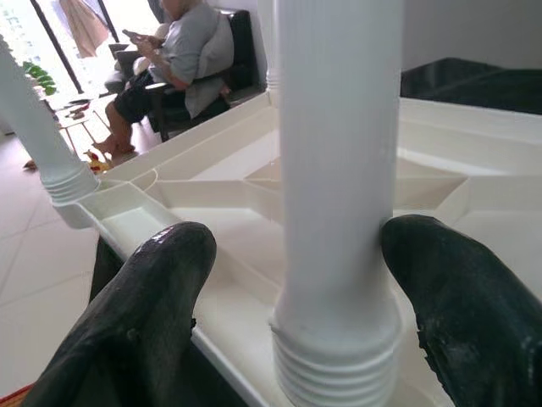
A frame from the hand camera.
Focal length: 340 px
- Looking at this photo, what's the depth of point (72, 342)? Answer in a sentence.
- Measured from the camera, point (72, 342) is 2 in away.
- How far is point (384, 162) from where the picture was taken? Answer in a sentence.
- In camera coordinates, point (384, 162) has a depth of 4 in.
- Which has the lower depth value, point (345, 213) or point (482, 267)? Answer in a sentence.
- Comparing point (345, 213) and point (482, 267), the smaller distance from the camera belongs to point (482, 267).
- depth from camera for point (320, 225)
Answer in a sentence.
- As far as I can tell, point (320, 225) is 4 in from the camera.
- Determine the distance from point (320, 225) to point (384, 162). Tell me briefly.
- Straight-line distance, point (320, 225) to point (384, 162): 1 in.
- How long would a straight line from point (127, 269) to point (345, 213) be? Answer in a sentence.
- From point (127, 269) to point (345, 213) it is 2 in.
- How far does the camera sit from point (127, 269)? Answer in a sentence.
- From the viewpoint of this photo, point (127, 269) is 3 in away.
